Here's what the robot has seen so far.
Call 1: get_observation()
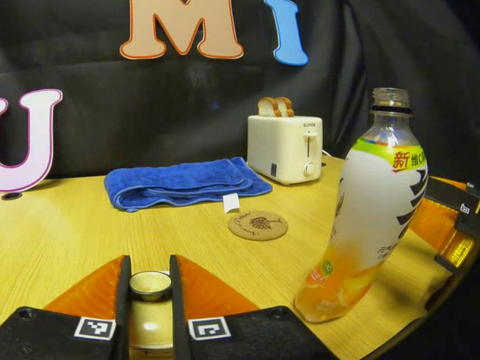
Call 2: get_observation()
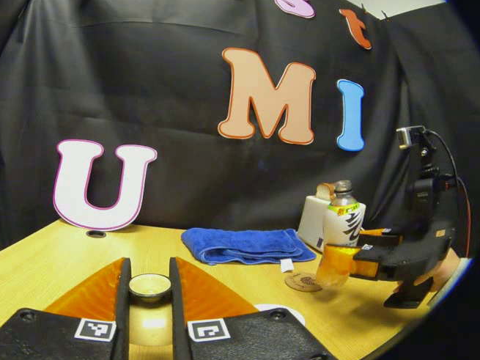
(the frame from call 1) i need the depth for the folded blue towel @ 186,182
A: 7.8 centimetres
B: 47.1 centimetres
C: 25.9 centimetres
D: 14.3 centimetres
B
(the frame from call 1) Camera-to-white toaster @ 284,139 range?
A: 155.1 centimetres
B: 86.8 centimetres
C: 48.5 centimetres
C
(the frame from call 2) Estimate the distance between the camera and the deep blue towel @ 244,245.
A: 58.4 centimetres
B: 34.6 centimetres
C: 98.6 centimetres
A
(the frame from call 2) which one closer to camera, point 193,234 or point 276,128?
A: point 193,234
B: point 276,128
A
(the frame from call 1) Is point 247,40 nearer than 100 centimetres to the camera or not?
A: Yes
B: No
A
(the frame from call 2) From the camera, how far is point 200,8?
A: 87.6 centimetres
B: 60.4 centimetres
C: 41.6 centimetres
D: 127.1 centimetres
B
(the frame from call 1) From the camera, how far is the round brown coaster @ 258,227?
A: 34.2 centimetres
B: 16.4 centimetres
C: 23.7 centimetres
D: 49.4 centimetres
A
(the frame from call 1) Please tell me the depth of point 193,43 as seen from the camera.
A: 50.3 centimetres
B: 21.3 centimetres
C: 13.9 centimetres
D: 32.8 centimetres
A
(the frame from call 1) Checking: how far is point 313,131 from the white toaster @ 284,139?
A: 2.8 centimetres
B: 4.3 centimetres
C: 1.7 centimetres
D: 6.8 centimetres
D
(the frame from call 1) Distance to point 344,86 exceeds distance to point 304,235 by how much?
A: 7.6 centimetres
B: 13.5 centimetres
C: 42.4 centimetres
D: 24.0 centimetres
C
